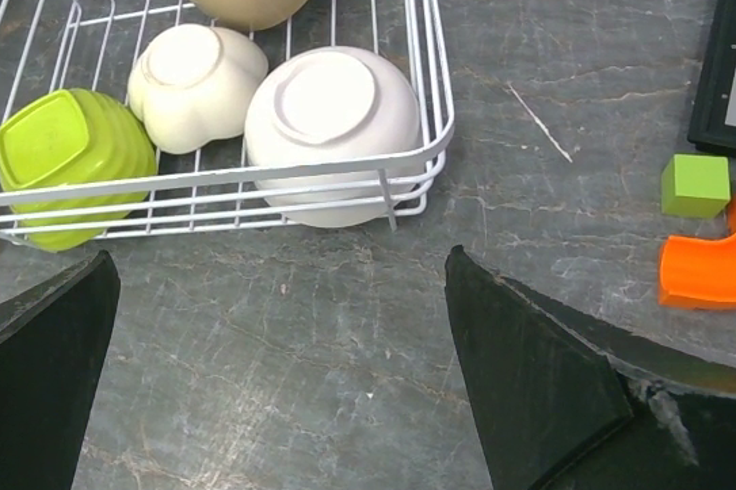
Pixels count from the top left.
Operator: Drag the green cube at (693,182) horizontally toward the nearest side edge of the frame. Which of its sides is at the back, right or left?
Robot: left
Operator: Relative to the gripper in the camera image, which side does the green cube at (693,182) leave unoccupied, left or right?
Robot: left
